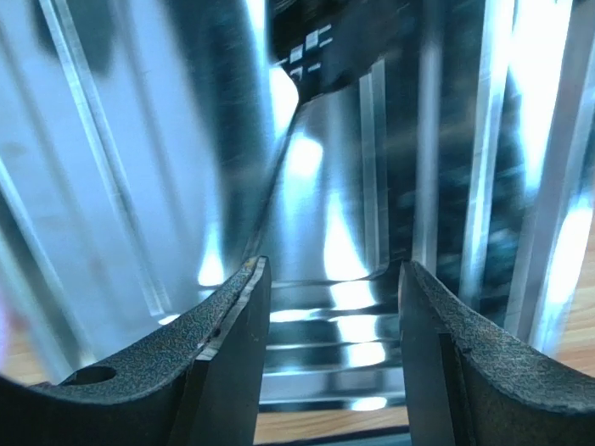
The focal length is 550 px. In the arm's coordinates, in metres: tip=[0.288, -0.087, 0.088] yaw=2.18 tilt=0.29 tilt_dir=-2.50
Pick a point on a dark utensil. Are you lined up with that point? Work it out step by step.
Dark utensil: at (335, 9)
Spot straight below the gripper: (339, 137)
Error right in the image ≈ -0.002 m
Error up in the image ≈ 0.050 m
Image right, in the arm's axes = (cos(yaw), sin(yaw)) = (cos(2.18), sin(2.18)) = (-0.572, 0.820)
Image up, in the arm's axes = (-sin(yaw), cos(yaw)) = (-0.820, -0.572)
Move = error right × image right + error up × image up = -0.002 × (-0.572, 0.820) + 0.050 × (-0.820, -0.572) = (-0.040, -0.030) m
Goal = tip + move = (0.288, -0.087) + (-0.040, -0.030) = (0.248, -0.117) m
Distance to move = √((-0.040)² + (-0.030)²) = 0.050 m
Lined up (within 0.02 m)? 0.050 ≥ 0.02, so no
